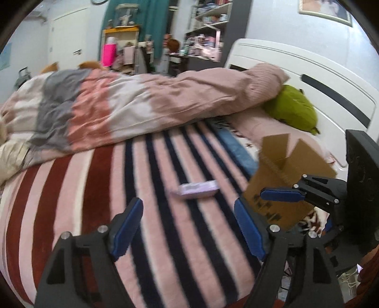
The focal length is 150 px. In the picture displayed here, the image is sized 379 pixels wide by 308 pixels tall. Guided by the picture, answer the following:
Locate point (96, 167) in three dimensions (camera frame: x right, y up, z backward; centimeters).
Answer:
(-26.4, -2.0, -35.4)

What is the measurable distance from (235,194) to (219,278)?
220mm

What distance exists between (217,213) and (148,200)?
0.529 feet

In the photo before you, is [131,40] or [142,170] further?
[131,40]

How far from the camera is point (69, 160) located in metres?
0.347

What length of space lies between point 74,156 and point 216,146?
1.648ft

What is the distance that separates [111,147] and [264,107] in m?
0.782

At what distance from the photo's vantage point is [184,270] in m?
0.208

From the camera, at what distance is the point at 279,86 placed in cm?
57.0

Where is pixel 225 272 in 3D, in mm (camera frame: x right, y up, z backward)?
(70, -214, -211)

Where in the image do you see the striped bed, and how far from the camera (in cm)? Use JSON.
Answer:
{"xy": [95, 213], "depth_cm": 25.3}

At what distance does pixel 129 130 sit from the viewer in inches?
17.67

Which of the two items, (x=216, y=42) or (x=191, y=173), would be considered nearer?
(x=191, y=173)

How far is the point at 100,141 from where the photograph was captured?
0.413 meters

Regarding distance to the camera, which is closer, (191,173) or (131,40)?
(191,173)

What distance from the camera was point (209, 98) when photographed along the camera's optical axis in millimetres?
519

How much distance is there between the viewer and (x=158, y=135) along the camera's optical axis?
0.523 m

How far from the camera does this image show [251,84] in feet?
1.848
